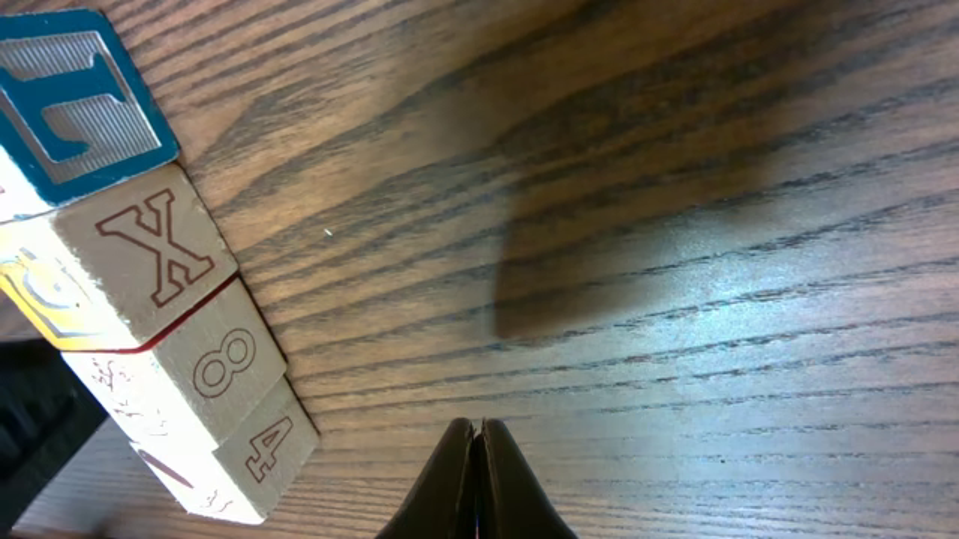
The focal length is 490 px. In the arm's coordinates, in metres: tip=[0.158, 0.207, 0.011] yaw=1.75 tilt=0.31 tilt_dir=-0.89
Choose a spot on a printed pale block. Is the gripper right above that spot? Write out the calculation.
Printed pale block: at (228, 484)
Spot straight below the gripper: (501, 367)
Offset right in the picture ≈ -0.061 m
Offset up in the picture ≈ -0.031 m
Picture right, in the arm's axes = (cos(yaw), sin(yaw)) = (cos(1.75), sin(1.75)) = (-0.178, 0.984)
Picture up, in the arm's axes = (-sin(yaw), cos(yaw)) = (-0.984, -0.178)
Move = offset right × picture right + offset up × picture up = -0.061 × (-0.178, 0.984) + (-0.031) × (-0.984, -0.178) = (0.041, -0.055) m
New position = tip + move = (0.158, 0.207) + (0.041, -0.055) = (0.199, 0.152) m
Length of the move = √(0.041² + (-0.055)²) = 0.069 m
Lined up (within 0.02 m)? 0.069 ≥ 0.02, so no
